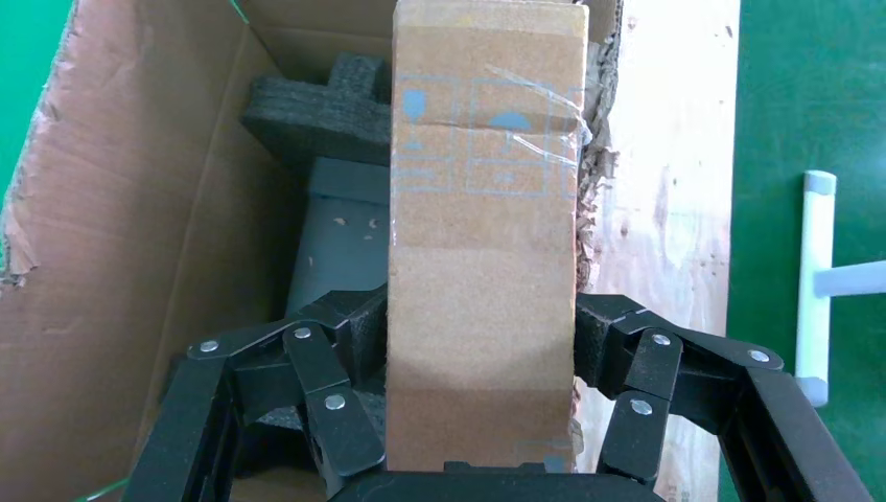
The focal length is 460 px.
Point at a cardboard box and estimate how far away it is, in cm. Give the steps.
Position in the image: (490, 96)
Opposite edges: (392, 233), (574, 239)
Apparent size = √((574 - 392)² + (239 - 233)²) = 182 px
True size ≈ 4.8 cm
Distance from the camera = focal length · true size / apparent size = 460 · 4.8 / 182 = 12.1 cm
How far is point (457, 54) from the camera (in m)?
0.117
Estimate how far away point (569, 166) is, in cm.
12.0
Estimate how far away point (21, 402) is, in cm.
26.5
